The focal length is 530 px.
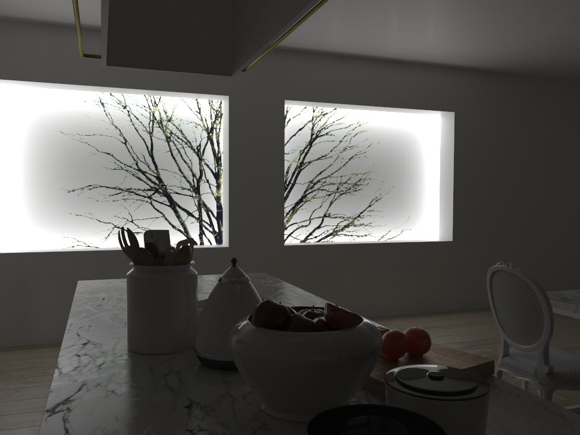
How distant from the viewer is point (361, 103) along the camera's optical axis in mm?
4800

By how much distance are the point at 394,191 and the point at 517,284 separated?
126 inches

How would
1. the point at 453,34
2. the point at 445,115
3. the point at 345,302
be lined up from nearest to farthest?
1. the point at 453,34
2. the point at 345,302
3. the point at 445,115

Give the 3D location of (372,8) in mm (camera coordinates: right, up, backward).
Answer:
(550, 1403, -3536)

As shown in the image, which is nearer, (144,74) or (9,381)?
(9,381)

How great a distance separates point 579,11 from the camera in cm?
357

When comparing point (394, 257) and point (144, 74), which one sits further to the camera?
point (394, 257)

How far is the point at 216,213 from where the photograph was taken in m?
4.80

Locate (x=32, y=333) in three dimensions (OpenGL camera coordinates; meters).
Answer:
(-1.92, -0.87, -3.94)

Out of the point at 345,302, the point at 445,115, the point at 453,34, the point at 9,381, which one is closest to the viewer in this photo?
the point at 9,381

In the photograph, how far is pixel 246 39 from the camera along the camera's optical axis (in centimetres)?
151

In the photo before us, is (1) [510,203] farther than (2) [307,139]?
Yes

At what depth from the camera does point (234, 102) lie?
4.40m

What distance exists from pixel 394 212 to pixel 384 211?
11 centimetres

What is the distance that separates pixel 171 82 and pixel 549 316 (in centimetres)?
324

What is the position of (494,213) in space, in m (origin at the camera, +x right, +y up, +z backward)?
(2.07, 0.04, -5.35)

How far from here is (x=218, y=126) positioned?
15.7 ft

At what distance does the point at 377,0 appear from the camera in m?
3.41

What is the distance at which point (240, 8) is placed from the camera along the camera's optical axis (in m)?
1.57

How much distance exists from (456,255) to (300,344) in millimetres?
4684

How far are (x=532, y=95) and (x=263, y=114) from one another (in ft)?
9.61

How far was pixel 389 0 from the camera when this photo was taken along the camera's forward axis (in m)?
3.41

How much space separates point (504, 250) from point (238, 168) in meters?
2.90
